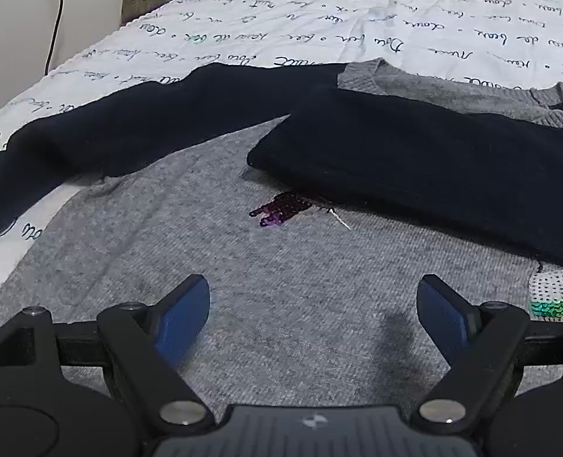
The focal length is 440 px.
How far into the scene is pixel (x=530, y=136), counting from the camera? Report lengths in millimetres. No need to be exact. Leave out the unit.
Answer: 225
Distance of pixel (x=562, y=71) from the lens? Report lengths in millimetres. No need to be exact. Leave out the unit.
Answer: 317
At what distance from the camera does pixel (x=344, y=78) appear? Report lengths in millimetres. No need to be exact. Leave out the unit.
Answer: 333
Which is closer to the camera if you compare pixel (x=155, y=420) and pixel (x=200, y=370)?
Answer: pixel (x=155, y=420)
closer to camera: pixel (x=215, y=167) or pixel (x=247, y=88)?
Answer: pixel (x=215, y=167)
